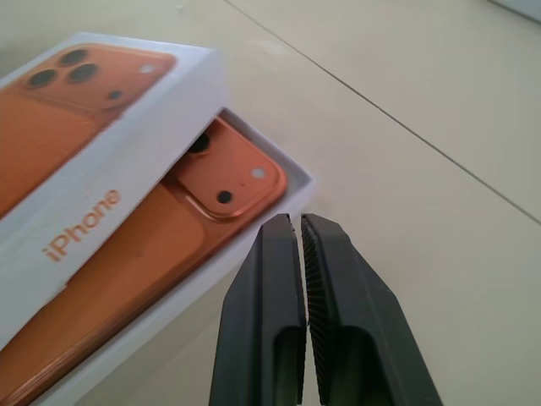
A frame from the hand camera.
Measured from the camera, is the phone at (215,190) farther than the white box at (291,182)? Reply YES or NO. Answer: NO
